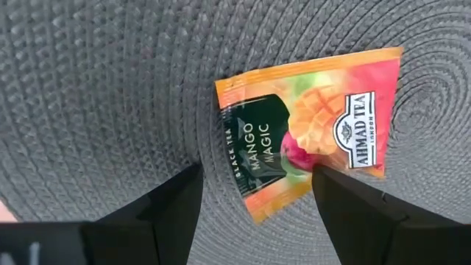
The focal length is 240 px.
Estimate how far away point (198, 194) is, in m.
0.097
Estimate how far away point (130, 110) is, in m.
0.088
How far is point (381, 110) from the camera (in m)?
0.103
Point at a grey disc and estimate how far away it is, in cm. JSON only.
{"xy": [113, 63], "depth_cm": 7.9}
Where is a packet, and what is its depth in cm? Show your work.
Pixel: (306, 110)
Edges: (228, 151), (389, 121)
Size in the image = sqrt((389 - 228)^2 + (151 - 121)^2) = 164 px
True size: about 7.3 cm
Depth = focal length * true size / size in the image = 240 * 7.3 / 164 = 10.7 cm
